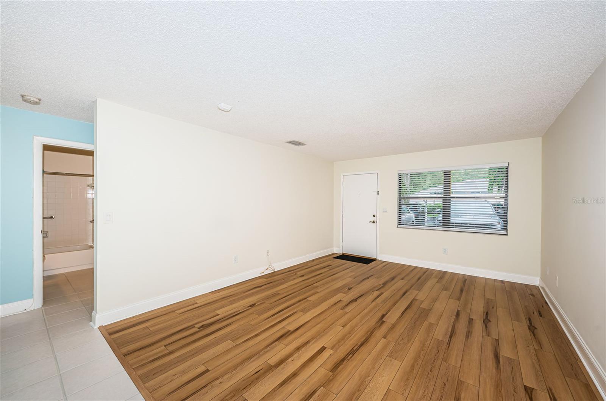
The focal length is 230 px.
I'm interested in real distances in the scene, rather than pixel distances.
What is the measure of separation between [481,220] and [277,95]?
432 cm

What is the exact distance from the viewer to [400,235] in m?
5.18

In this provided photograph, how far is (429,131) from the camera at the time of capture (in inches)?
139

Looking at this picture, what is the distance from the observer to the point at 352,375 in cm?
179

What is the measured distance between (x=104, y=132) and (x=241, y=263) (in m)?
2.58

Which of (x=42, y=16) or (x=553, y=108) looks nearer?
(x=42, y=16)

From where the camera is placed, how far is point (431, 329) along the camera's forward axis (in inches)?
97.2

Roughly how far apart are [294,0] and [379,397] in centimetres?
252

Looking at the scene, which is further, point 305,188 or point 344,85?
point 305,188

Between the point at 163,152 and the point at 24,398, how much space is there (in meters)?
2.47

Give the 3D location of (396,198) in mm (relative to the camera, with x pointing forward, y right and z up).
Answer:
(5219, 2110, 55)

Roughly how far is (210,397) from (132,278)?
1883mm

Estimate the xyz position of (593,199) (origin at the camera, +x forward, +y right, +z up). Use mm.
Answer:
(1950, 2445, 8)

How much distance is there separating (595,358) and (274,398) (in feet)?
8.12

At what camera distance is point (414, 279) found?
4.05 meters

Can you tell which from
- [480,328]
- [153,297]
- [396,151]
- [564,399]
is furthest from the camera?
[396,151]

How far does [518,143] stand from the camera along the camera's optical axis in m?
3.98

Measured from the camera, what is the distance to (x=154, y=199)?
2969mm

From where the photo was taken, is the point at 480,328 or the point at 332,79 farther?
the point at 480,328

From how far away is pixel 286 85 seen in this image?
7.17 feet

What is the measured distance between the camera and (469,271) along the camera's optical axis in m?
4.38

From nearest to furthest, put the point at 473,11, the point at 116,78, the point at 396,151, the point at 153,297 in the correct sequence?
the point at 473,11 → the point at 116,78 → the point at 153,297 → the point at 396,151

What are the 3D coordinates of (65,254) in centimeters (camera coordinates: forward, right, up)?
(457, -468, -107)
